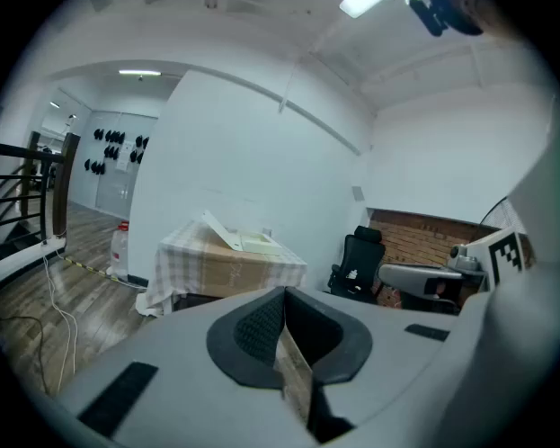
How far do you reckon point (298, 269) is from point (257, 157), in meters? It comes to 1.003 meters.
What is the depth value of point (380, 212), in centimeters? Estimated at 156.6 centimeters.
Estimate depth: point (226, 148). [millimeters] I'd estimate 1040 millimeters.
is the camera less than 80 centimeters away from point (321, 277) No.
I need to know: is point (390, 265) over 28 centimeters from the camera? No.
